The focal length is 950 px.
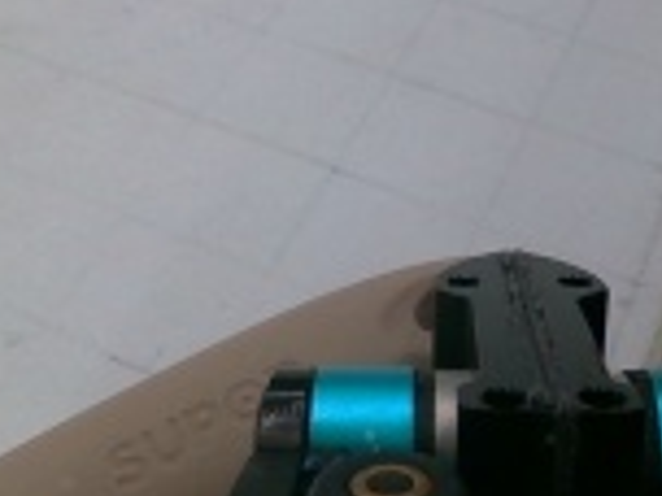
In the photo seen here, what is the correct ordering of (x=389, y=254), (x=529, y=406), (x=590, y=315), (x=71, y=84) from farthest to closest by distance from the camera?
(x=71, y=84)
(x=389, y=254)
(x=590, y=315)
(x=529, y=406)

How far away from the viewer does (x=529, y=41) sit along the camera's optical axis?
0.15m

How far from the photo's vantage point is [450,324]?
0.305ft

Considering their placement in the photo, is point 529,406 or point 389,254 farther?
point 389,254

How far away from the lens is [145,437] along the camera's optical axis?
98 mm

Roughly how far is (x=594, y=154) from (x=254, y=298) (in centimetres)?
5.5

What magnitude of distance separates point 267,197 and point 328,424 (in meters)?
0.07

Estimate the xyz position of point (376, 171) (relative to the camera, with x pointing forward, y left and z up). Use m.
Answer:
(0.142, -0.007, 0.011)

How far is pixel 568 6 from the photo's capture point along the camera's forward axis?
158 mm

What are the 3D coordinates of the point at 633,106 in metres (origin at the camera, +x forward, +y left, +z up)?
(0.145, -0.047, 0.022)

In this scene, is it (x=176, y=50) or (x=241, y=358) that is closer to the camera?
(x=241, y=358)

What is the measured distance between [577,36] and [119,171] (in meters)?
0.08

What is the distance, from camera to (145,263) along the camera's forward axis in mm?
137

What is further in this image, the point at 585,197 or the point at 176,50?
the point at 176,50

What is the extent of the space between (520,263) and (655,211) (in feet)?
0.15

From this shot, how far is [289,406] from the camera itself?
0.08m

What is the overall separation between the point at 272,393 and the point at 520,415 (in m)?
0.02

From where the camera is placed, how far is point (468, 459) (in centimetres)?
7.4

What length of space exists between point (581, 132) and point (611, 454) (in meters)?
0.08

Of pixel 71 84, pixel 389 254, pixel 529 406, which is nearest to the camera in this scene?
pixel 529 406

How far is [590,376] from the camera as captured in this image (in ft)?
0.26

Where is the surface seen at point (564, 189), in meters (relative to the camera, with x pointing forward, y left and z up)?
(0.137, -0.035, 0.009)

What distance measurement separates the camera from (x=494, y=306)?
0.297 ft
